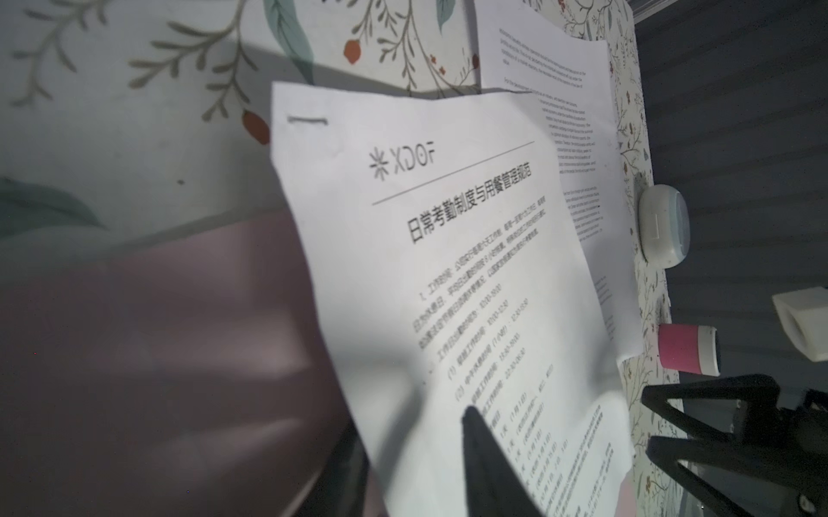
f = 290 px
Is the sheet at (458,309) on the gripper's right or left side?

right

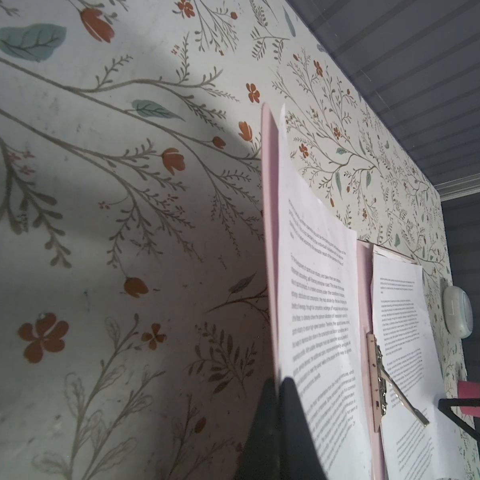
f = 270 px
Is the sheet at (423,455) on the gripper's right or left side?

right

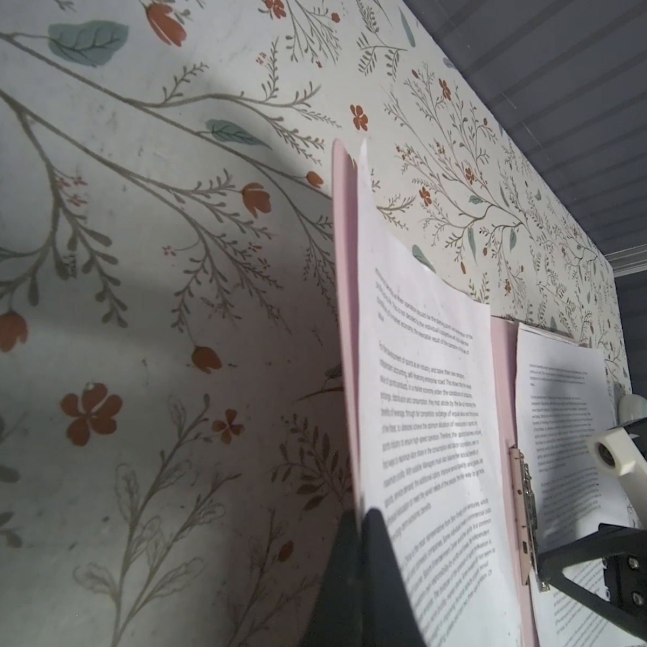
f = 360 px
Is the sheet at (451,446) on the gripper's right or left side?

right

